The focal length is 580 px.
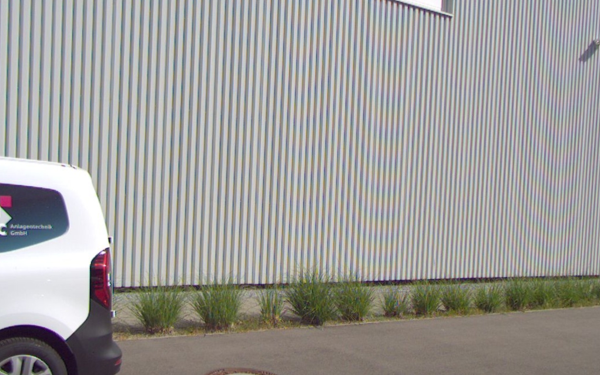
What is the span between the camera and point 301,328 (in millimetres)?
7328

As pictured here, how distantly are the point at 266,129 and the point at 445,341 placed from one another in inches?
190

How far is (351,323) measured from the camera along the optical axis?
25.7 feet

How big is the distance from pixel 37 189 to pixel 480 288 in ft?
26.9

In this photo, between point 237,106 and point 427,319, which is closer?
point 427,319

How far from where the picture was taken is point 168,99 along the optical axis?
926 cm

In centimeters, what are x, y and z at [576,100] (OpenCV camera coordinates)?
(701, -211, 1600)

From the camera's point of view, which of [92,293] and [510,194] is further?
[510,194]

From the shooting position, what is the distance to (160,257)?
9.17 meters

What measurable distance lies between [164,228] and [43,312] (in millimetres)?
5667

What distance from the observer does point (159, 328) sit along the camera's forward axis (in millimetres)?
6597

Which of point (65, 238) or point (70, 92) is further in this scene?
point (70, 92)

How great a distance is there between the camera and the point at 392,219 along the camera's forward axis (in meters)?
12.2

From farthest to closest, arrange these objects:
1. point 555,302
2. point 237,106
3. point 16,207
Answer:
point 555,302, point 237,106, point 16,207

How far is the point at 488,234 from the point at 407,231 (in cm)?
261

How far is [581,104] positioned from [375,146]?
7150mm

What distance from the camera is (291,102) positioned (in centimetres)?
1073

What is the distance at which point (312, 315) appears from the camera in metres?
7.86

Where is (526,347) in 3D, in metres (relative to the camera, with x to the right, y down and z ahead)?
(2.73, 1.89, 7.30)

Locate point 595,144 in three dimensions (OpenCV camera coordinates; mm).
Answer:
(7713, -1045, 16466)

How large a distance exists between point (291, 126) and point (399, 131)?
8.82ft

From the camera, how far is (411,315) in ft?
28.1

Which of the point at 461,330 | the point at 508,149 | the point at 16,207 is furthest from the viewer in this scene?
the point at 508,149
